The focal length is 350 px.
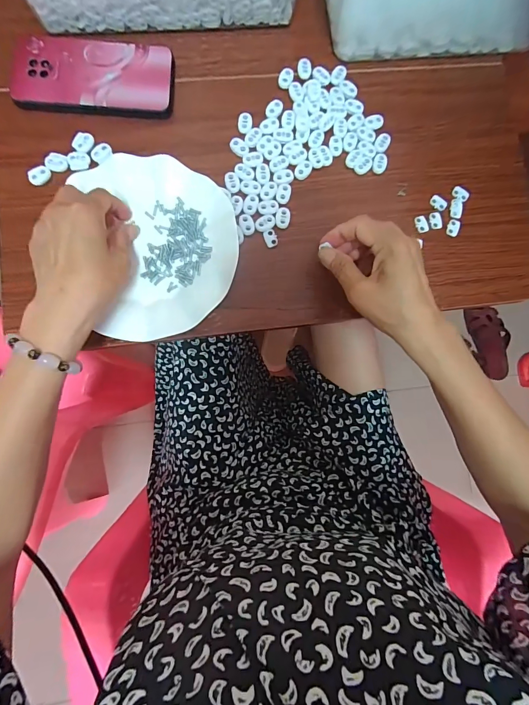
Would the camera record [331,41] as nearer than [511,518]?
No

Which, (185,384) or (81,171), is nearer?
(81,171)

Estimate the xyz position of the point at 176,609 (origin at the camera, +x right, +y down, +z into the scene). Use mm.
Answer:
(-54, 157, 214)

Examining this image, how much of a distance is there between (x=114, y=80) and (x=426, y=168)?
36.1cm

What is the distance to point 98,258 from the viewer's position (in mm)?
297

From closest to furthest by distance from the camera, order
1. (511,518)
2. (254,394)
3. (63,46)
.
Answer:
(511,518) → (63,46) → (254,394)

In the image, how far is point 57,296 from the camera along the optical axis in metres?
0.276

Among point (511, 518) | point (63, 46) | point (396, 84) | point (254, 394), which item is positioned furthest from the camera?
point (254, 394)

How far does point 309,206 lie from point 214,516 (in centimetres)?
36.7

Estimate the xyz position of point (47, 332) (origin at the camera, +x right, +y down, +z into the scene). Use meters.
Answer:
(-0.169, -0.016, 0.272)

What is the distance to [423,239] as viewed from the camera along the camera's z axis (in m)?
0.393

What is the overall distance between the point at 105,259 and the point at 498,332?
970 mm

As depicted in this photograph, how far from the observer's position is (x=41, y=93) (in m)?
0.368

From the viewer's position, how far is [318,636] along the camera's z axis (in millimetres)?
191

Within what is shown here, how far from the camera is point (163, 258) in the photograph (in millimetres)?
366

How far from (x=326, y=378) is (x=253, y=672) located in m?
0.345

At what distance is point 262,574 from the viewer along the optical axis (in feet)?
0.739

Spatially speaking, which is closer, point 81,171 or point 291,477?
point 81,171

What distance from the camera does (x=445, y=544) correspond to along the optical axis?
0.450 meters

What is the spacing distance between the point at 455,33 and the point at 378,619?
1.875 ft

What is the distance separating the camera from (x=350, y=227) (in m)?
0.322

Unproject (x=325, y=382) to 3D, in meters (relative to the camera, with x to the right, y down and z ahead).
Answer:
(0.086, 0.042, 0.488)

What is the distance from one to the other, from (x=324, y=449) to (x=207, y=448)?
0.153 metres
